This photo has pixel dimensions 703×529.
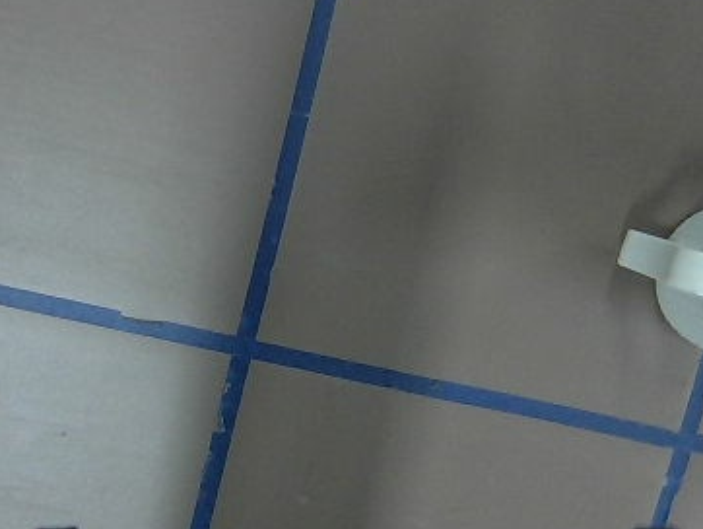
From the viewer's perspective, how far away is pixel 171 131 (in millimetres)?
429

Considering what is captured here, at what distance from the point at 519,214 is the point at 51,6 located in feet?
0.82

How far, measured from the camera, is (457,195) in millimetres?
455

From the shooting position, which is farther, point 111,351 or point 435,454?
point 435,454

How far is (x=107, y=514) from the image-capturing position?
1.516 feet

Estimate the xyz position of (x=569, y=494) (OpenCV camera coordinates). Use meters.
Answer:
(0.116, 0.122, 0.495)

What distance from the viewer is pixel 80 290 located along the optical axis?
43.8 centimetres

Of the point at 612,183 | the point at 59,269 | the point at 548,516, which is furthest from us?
the point at 548,516

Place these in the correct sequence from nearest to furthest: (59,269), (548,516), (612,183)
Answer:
(59,269) < (612,183) < (548,516)

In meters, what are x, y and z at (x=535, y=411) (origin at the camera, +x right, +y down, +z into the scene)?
(0.095, 0.076, 0.483)

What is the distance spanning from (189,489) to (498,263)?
19.7 centimetres

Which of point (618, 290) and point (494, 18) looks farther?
point (618, 290)

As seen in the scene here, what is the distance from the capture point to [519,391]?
480mm

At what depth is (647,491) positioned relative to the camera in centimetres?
50.1

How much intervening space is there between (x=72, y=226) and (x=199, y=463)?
138 mm

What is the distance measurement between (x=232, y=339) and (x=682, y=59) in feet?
0.87

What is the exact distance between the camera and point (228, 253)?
444mm

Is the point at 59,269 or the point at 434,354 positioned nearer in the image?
the point at 59,269

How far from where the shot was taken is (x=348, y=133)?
441 millimetres

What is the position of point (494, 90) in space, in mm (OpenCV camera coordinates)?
(70, -86, 447)

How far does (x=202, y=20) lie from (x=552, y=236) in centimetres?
20.5

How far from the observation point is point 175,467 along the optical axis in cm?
46.2
